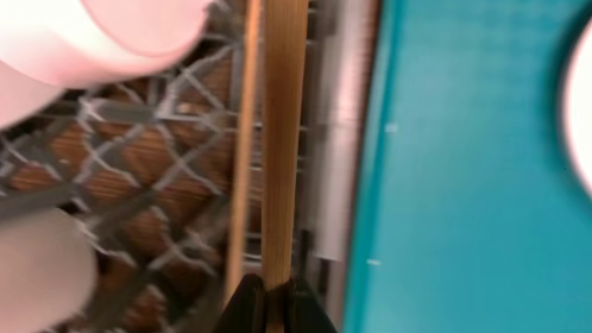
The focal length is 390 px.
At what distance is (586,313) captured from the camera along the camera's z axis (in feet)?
0.89

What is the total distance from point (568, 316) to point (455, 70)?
184 mm

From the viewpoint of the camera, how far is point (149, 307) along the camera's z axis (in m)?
0.26

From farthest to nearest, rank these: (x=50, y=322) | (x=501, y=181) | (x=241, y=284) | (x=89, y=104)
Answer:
1. (x=501, y=181)
2. (x=89, y=104)
3. (x=50, y=322)
4. (x=241, y=284)

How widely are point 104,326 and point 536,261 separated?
270 mm

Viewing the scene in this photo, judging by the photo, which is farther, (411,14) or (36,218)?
(411,14)

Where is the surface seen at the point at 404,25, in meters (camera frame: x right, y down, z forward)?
(0.070, -0.091, 0.251)

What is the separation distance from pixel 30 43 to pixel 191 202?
0.14 m

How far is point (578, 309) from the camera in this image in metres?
0.27

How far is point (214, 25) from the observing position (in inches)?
9.19

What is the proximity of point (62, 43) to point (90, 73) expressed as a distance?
2.0 centimetres

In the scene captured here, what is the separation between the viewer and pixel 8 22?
0.434 feet

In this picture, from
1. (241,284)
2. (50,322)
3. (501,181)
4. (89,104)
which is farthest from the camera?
(501,181)

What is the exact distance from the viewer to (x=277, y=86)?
0.213 ft

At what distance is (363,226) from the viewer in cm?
25.9

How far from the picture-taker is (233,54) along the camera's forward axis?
0.24 meters

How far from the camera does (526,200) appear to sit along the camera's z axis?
26.3cm

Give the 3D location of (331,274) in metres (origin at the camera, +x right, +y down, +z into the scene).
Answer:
(0.023, 0.072, 0.264)

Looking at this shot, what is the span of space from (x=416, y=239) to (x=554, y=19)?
0.17 meters

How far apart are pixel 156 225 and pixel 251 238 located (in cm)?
6.8

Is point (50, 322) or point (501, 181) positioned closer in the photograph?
point (50, 322)

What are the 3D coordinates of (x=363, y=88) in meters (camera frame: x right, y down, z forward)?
(0.043, -0.051, 0.253)
